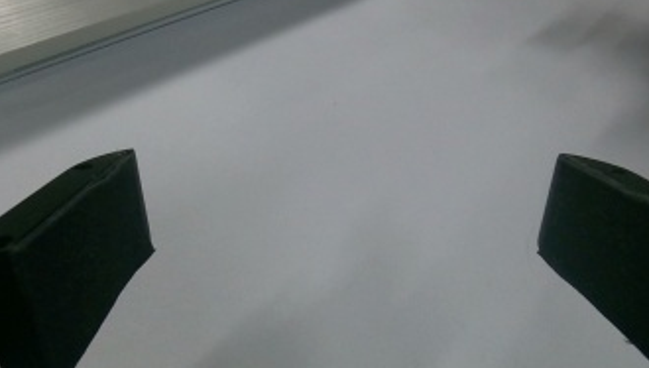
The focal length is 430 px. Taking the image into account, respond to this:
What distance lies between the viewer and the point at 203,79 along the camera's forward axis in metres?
0.223

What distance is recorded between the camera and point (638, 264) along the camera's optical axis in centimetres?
7.5

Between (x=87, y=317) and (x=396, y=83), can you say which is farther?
(x=396, y=83)

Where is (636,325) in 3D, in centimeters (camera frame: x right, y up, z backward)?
(5.5, -2.5, -7.6)

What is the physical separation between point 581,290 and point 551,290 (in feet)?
0.302

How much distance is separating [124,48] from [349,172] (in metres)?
0.144

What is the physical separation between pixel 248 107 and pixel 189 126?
3.1 centimetres

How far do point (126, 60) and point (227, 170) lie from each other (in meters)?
0.096

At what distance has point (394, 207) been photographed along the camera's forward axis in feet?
0.607

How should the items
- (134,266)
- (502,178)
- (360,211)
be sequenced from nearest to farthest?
1. (134,266)
2. (360,211)
3. (502,178)

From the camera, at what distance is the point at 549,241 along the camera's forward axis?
9.5 cm

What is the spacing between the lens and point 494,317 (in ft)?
0.518

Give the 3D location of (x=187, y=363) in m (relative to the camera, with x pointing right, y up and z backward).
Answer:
(-0.043, -0.056, -0.132)

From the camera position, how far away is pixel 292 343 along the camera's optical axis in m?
0.141

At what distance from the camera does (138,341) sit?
0.441 feet

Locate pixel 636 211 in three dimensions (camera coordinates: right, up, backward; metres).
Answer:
(0.054, -0.005, -0.075)

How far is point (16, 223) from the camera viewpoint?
6.4cm

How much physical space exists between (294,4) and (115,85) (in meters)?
0.133

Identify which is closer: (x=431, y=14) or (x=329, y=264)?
(x=329, y=264)

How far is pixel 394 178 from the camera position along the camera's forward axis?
196mm

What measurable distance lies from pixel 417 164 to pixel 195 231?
10.6 cm

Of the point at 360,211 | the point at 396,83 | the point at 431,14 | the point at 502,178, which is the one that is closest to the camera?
the point at 360,211

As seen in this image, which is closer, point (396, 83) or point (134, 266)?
point (134, 266)
